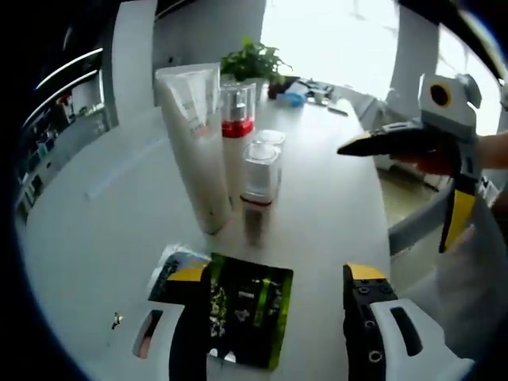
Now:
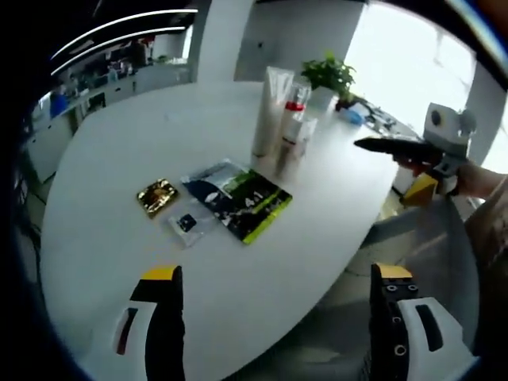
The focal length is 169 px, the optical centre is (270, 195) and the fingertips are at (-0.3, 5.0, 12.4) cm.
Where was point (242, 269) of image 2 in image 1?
out of view
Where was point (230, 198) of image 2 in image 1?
[214, 320]
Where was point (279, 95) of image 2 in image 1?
[205, 118]
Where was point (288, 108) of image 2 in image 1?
[228, 135]
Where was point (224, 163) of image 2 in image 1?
[172, 257]
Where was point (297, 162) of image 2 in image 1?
[272, 215]
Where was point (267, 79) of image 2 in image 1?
[167, 94]
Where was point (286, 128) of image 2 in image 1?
[243, 180]
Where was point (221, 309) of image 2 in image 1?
out of view
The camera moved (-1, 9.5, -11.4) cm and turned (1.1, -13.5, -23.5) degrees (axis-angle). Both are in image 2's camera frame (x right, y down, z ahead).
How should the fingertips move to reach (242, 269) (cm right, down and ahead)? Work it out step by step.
In image 1: out of view, so can't triangulate
Depth ≈ 18.5 cm
Right of the camera ≈ -3.3 cm
Down from the camera ≈ 8.8 cm
From the fingertips = (right, down, depth) - fingertips = (-3.3, 8.8, 18.5) - (-0.3, 5.0, 12.4) = (-3.0, 3.8, 6.1) cm
Between the fingers? no
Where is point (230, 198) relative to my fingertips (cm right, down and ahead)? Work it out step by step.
In image 1: (214, 320)
Lens distortion: too large to triangulate
Depth ≈ 25.3 cm
Right of the camera ≈ -6.2 cm
Down from the camera ≈ 0.4 cm
From the fingertips = (right, down, depth) - fingertips = (-6.2, 0.4, 25.3) - (-0.3, 5.0, 12.4) = (-5.9, -4.6, 12.9) cm
Between the fingers? no
